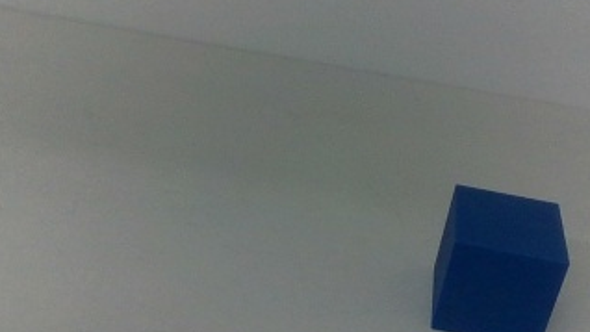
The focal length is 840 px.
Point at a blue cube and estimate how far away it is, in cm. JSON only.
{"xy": [501, 262], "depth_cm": 35.7}
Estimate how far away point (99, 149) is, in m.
0.480
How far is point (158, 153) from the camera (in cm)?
48.8
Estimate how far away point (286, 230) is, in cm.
43.6
